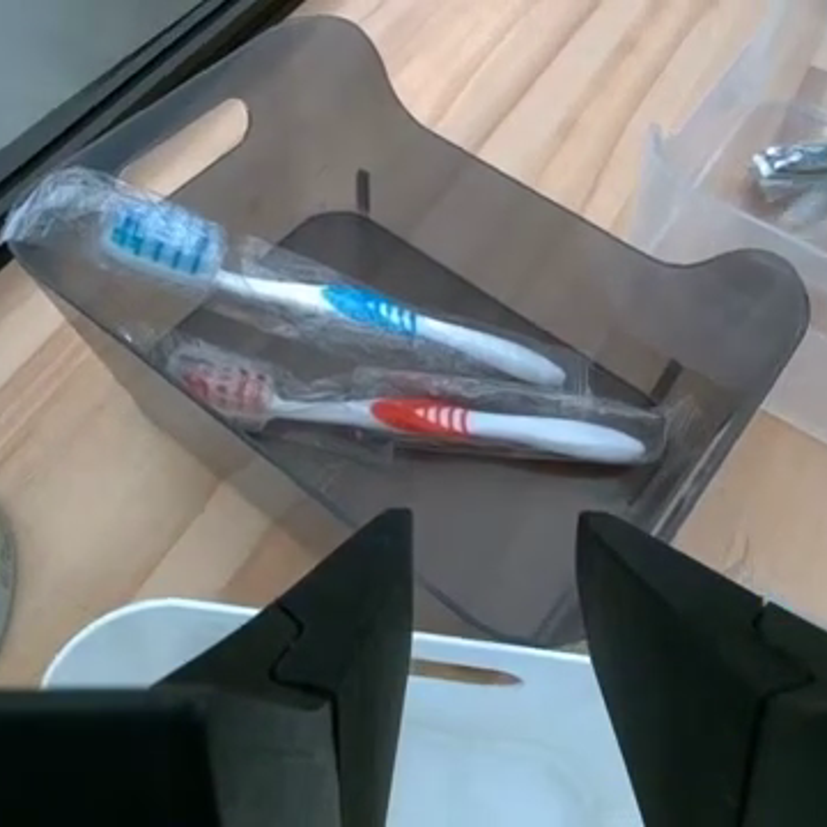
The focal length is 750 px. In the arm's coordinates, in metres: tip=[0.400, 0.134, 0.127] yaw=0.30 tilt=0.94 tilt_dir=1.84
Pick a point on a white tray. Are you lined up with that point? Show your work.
White tray: at (472, 713)
Spot straight below the gripper: (453, 711)
Error right in the image ≈ 0.005 m
Error up in the image ≈ 0.000 m
Image right, in the arm's axes = (cos(yaw), sin(yaw)) = (cos(0.30), sin(0.30)) = (0.955, 0.296)
Image up, in the arm's axes = (-sin(yaw), cos(yaw)) = (-0.296, 0.955)
Move = error right × image right + error up × image up = 0.005 × (0.955, 0.296) + 0.000 × (-0.296, 0.955) = (0.005, 0.001) m
New position = tip + move = (0.400, 0.134) + (0.005, 0.001) = (0.405, 0.135) m
Distance to move = √(0.005² + 0.001²) = 0.005 m
Lined up (within 0.02 m)? 0.005 < 0.02, so yes
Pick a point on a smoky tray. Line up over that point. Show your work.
Smoky tray: at (736, 299)
Spot straight below the gripper: (453, 711)
Error right in the image ≈ 0.082 m
Error up in the image ≈ 0.107 m
Image right, in the arm's axes = (cos(yaw), sin(yaw)) = (cos(0.30), sin(0.30)) = (0.955, 0.296)
Image up, in the arm's axes = (-sin(yaw), cos(yaw)) = (-0.296, 0.955)
Move = error right × image right + error up × image up = 0.082 × (0.955, 0.296) + 0.107 × (-0.296, 0.955) = (0.047, 0.126) m
New position = tip + move = (0.400, 0.134) + (0.047, 0.126) = (0.447, 0.260) m
Distance to move = √(0.047² + 0.126²) = 0.134 m
Lined up before the move (within 0.02 m)? 0.134 ≥ 0.02, so no
